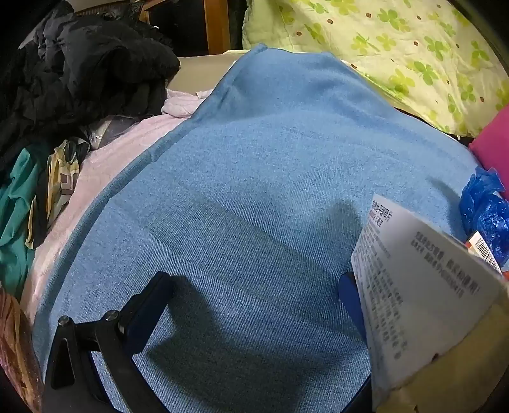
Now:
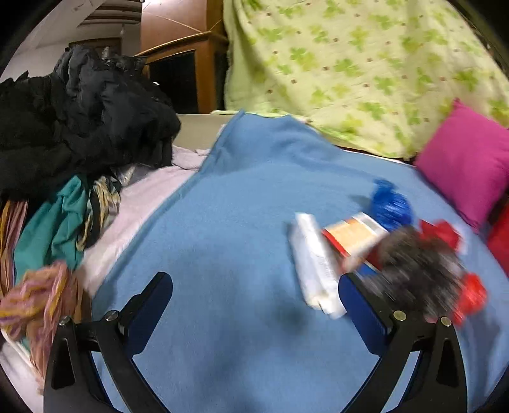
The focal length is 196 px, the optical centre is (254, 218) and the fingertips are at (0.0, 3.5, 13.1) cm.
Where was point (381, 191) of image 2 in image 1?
[484, 191]
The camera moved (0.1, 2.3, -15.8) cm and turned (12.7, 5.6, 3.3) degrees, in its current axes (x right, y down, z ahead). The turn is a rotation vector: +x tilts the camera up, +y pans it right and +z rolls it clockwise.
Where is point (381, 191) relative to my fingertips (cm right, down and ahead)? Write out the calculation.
In image 1: (484, 191)
Lens distortion: too large to triangulate
Depth by eye ≈ 25.4 cm
Right of the camera ≈ 19.7 cm
Down from the camera ≈ -4.2 cm
From the fingertips = (right, down, depth) - fingertips = (19.7, -4.2, 25.4) - (0.0, 3.5, 13.1) = (19.7, -7.7, 12.3) cm
If I closed now, would that point be between the fingertips? no
